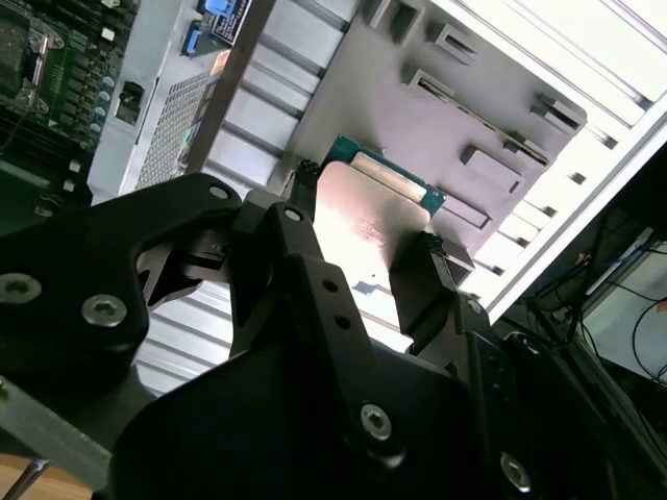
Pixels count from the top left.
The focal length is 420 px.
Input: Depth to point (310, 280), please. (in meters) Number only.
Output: 0.084
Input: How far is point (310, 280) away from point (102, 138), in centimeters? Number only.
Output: 17.1
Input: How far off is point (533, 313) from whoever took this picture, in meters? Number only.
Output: 1.313
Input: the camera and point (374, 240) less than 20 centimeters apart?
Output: Yes.
